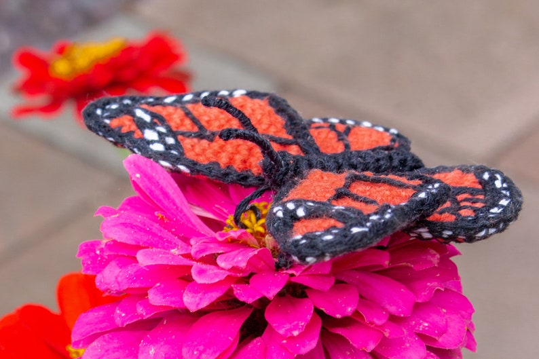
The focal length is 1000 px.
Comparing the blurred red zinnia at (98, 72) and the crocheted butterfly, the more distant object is the blurred red zinnia.
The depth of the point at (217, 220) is 21.4 cm.
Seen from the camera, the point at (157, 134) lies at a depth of 20.0 cm.
